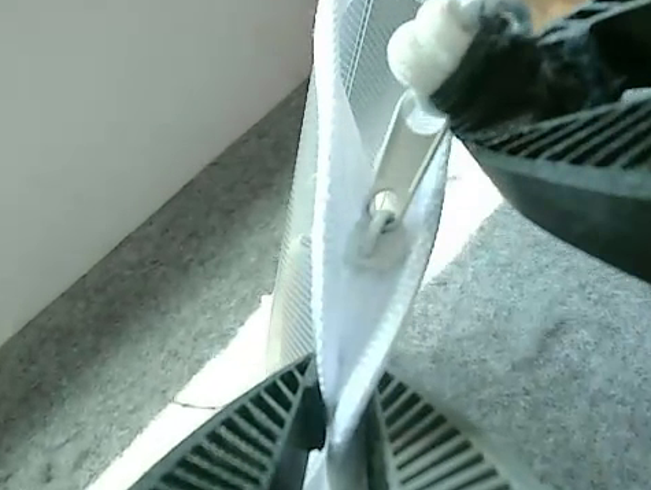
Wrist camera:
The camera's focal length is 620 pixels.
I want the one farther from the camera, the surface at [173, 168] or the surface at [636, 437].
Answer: the surface at [173, 168]
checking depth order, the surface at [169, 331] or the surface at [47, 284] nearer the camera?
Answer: the surface at [169, 331]
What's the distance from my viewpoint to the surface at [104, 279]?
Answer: 17.0 inches
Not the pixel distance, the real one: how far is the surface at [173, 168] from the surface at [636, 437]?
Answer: 14.8 inches
